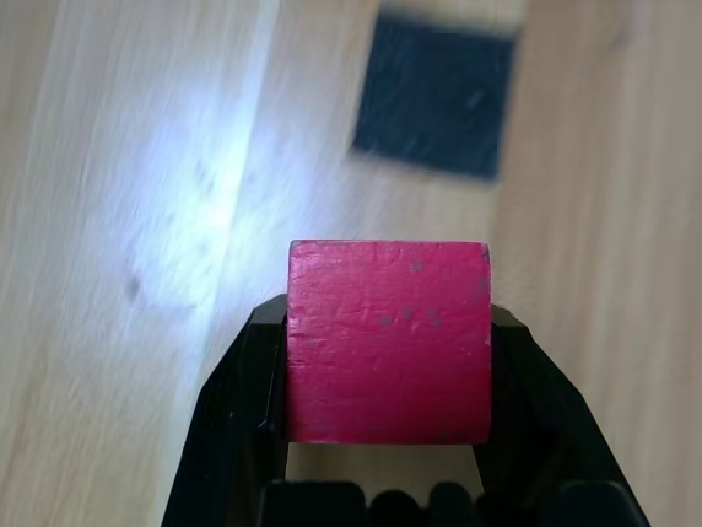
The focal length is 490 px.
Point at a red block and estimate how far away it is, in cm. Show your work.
Pixel: (390, 342)
Endpoints: (286, 342), (490, 342)
Size in the image = 490 - 286 = 204 px
True size ≈ 4.2 cm
Depth = focal length * true size / size in the image = 490 * 4.2 / 204 = 10.1 cm
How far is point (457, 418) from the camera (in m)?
0.098
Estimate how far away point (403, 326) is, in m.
0.099
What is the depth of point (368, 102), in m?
0.161
